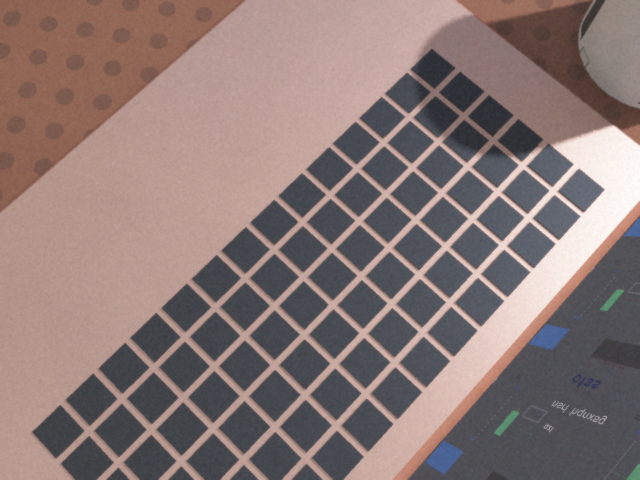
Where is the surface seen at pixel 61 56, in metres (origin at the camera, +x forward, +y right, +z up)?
(0.395, -0.136, 0.096)

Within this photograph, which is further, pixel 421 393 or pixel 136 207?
pixel 136 207

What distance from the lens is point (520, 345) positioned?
1.098 ft

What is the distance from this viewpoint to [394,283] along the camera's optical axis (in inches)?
13.66

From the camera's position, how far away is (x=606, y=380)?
277mm

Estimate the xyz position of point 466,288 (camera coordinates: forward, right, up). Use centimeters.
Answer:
(34.8, 6.8, -2.2)

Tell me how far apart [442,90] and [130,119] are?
0.511 feet

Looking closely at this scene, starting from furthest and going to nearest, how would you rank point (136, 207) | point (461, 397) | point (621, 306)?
point (136, 207)
point (461, 397)
point (621, 306)

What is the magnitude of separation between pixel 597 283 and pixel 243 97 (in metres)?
0.189

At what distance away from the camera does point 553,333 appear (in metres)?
0.323

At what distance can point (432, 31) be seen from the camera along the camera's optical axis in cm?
38.8

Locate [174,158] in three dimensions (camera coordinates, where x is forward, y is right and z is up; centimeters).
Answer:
(36.6, -7.1, 4.0)

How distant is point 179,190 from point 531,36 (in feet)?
0.667

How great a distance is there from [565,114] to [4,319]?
0.285 meters

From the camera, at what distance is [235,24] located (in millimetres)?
388

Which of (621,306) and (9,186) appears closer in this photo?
(621,306)

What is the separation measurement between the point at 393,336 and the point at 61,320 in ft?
0.494

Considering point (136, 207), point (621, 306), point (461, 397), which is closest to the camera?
point (621, 306)

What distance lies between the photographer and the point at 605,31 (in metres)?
0.362

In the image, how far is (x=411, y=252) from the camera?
351mm

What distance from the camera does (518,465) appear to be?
0.274 meters

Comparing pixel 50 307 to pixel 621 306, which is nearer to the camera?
pixel 621 306

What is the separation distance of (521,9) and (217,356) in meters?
0.245
